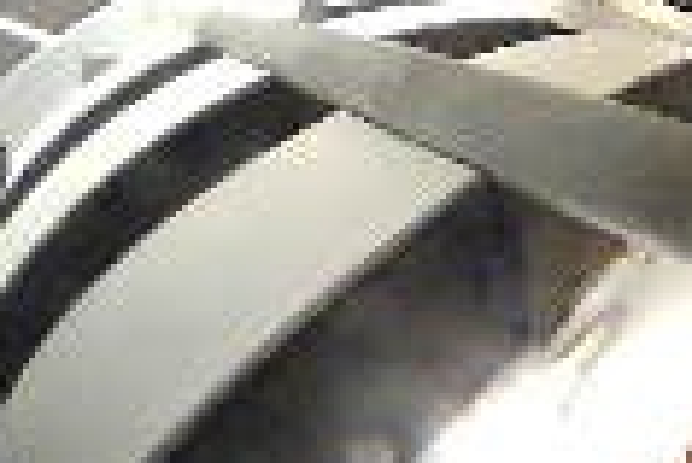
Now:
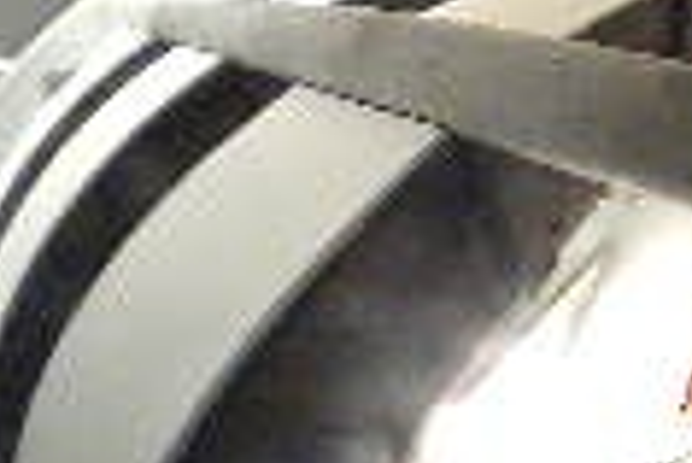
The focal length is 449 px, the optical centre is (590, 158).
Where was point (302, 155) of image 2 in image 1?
[335, 178]
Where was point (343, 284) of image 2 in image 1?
[360, 308]
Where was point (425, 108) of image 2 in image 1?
[461, 149]
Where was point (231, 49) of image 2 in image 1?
[278, 66]
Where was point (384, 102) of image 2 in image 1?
[422, 138]
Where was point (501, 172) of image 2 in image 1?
[527, 220]
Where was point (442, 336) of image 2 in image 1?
[454, 367]
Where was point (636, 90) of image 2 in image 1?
[661, 152]
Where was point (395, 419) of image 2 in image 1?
[389, 448]
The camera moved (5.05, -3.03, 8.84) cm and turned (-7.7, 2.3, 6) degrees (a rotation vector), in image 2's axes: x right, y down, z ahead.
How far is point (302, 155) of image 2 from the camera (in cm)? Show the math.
Same point in image 1: (335, 178)
Lens distortion: too large to triangulate
Depth by eye ≈ 210.8 cm
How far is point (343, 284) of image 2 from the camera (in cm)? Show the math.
Same point in image 1: (360, 308)
Lens distortion: too large to triangulate
Depth by eye ≈ 179.5 cm
